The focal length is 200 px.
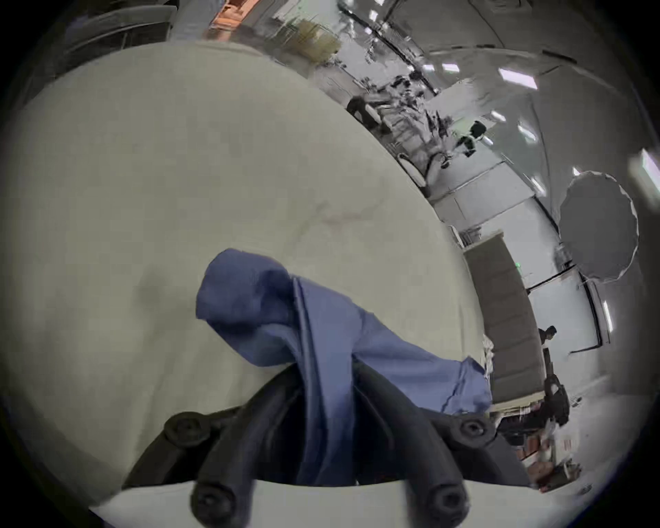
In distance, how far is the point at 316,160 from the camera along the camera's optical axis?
1.044 feet

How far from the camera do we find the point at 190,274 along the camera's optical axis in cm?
12.3

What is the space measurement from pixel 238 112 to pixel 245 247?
25.6cm

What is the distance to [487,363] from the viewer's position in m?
0.726

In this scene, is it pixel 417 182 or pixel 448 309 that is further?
pixel 417 182

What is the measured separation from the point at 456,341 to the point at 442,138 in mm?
2366

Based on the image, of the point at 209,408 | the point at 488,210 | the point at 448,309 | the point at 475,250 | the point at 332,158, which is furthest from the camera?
the point at 488,210

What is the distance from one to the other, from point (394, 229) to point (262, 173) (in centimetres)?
31.1

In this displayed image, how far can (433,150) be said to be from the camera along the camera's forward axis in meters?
2.101

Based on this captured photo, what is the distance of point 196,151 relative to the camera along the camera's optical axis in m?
0.160

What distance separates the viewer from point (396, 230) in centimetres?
43.3

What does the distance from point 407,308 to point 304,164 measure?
300 millimetres

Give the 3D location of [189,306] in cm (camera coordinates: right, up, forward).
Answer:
(-10.1, -3.0, 11.5)

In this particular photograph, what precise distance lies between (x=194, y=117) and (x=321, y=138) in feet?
0.937

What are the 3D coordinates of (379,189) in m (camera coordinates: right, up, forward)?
(0.129, 0.199, 0.480)

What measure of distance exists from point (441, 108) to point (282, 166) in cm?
624.6

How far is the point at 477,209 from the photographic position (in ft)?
7.913

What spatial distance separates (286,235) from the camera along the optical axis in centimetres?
20.4

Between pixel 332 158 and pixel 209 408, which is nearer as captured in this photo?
pixel 209 408

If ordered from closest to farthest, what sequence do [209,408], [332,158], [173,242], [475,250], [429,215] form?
[209,408] < [173,242] < [332,158] < [429,215] < [475,250]

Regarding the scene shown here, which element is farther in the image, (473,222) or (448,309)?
(473,222)

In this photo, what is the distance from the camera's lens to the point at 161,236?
11.5 centimetres

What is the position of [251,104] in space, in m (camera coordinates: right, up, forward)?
(-0.149, 0.304, 0.268)
